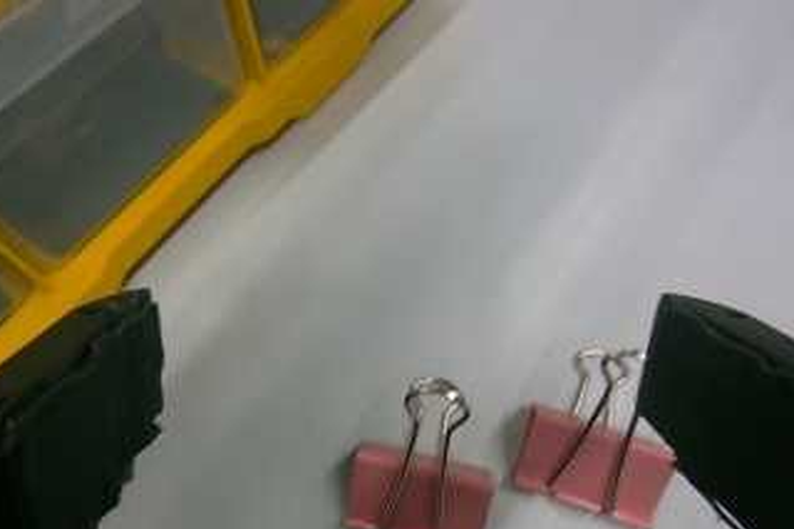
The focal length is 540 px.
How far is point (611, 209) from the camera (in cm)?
22.0
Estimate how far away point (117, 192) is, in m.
0.201
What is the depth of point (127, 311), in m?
0.084
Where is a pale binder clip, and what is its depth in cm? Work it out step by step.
Pixel: (420, 495)
Edge pixels: (359, 448), (492, 479)
Size in pixels = sqrt((492 - 359)^2 + (479 - 448)^2) = 137 px
True size ≈ 4.1 cm
Distance from the camera = focal length * true size / size in pixels = 540 * 4.1 / 137 = 16.2 cm
